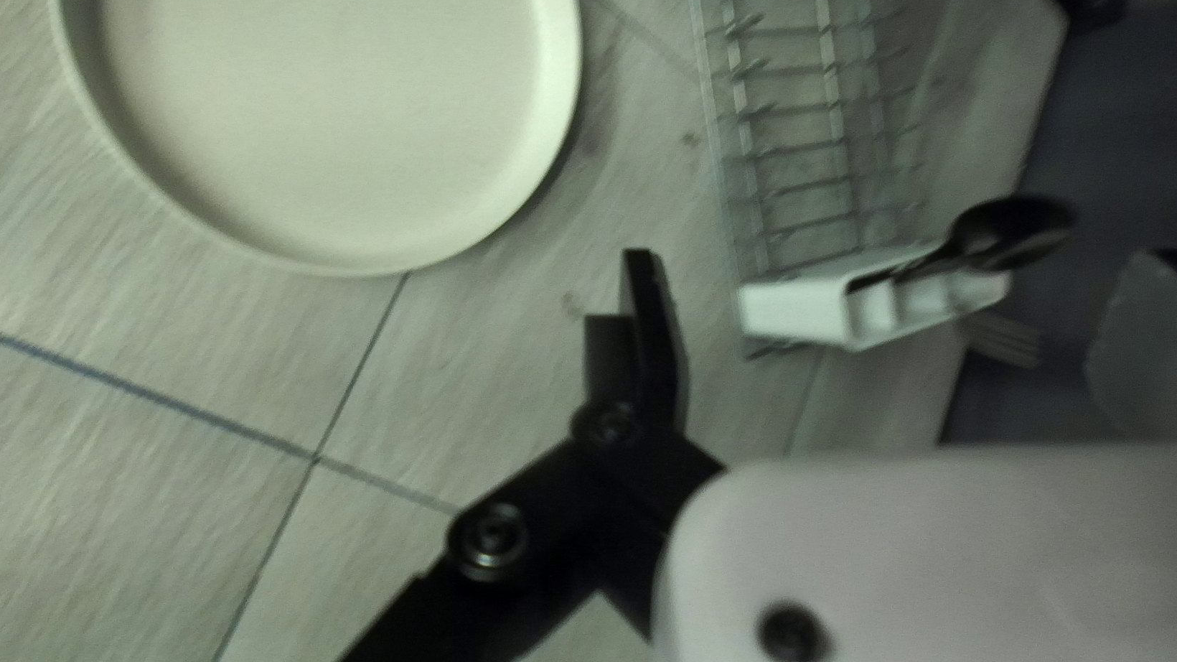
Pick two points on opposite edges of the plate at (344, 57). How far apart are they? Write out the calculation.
Real span ≈ 23.8 cm
Edge pixels: (82, 87), (578, 87)
Apparent span = 578 − 82 = 496 px
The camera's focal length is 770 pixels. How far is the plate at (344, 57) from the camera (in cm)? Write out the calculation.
Distance from the camera = focal length × real span ÷ apparent span = 770 × 23.8 ÷ 496 = 36.9 cm
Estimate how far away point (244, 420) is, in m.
0.372
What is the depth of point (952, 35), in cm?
64.1
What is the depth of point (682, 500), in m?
0.091
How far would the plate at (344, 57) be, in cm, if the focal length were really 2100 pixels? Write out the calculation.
Distance from the camera = focal length × real span ÷ apparent span = 2100 × 23.8 ÷ 496 = 100.8 cm
